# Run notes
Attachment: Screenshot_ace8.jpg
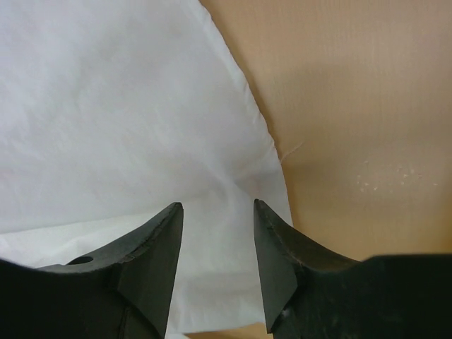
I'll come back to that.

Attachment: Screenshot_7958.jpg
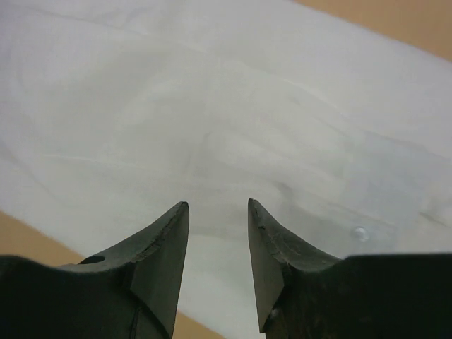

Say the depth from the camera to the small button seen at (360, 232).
8.2 inches
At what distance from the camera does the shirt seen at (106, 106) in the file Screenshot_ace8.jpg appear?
7.5 inches
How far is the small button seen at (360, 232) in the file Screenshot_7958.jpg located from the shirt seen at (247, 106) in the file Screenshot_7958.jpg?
5.0 inches
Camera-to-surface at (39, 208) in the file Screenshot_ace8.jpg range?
9.6 inches
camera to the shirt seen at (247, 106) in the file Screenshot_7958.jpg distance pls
8.3 inches
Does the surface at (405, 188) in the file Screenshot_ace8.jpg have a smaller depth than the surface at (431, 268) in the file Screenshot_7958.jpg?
no
